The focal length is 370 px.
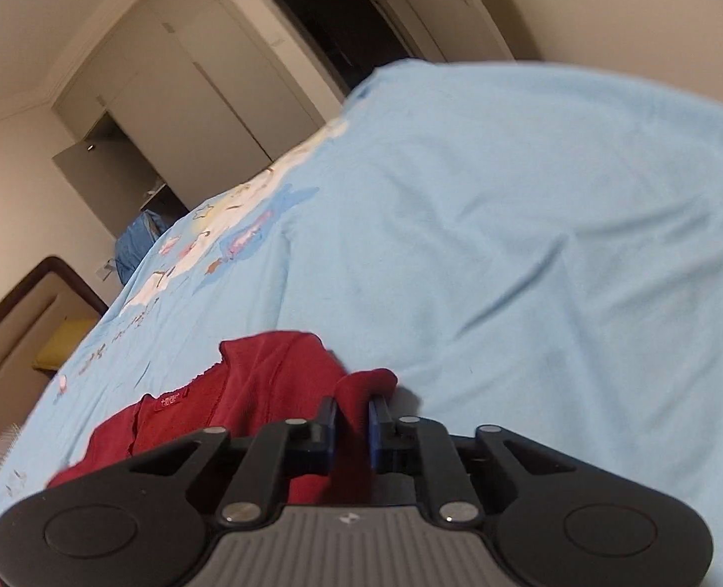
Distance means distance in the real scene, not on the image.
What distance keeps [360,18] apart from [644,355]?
13.613 ft

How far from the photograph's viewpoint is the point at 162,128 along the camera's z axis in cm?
237.8

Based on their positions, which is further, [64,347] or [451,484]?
[64,347]

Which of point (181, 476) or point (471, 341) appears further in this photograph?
point (471, 341)

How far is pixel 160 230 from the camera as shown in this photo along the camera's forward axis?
7.899 feet

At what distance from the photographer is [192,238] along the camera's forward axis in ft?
4.156

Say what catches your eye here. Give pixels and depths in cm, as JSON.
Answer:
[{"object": "cover", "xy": [497, 269], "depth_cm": 18.9}]

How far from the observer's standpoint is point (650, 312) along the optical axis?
0.373 ft

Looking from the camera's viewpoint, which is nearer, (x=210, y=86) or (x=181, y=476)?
(x=181, y=476)

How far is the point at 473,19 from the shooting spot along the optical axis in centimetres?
148.8

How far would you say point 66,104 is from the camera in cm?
214.5

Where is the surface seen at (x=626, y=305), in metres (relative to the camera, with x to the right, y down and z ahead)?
(0.107, 0.003, 0.122)

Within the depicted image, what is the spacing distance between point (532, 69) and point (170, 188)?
2999mm

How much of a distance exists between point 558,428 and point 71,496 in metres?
0.145

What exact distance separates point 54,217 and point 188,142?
1.189 metres

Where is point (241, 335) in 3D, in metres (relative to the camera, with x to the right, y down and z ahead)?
(-0.113, 0.039, 0.334)

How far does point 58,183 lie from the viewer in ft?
6.810

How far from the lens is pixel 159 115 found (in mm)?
2312
